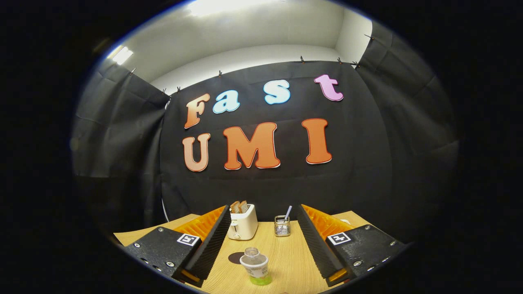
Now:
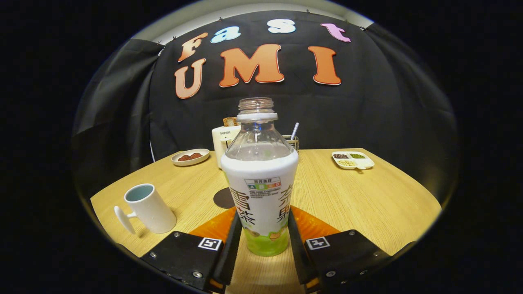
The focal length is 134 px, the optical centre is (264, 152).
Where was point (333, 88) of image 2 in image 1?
[324, 165]
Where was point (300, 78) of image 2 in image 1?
[294, 161]
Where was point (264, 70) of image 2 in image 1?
[262, 155]
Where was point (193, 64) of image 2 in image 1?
[199, 137]
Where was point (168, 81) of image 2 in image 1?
[177, 146]
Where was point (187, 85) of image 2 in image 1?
[195, 159]
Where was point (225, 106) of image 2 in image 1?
[230, 187]
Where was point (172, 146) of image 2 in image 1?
[183, 206]
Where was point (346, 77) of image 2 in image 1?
[336, 150]
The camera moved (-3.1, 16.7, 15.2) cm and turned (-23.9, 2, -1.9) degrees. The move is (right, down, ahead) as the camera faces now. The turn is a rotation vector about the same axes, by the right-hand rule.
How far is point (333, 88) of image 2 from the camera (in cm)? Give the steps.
Match in image 1: (324, 165)
Lens distortion: too large to triangulate
Estimated depth ≈ 50.9 cm
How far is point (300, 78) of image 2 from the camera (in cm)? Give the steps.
Match in image 1: (294, 161)
Lens distortion: too large to triangulate
Estimated depth ≈ 52.1 cm
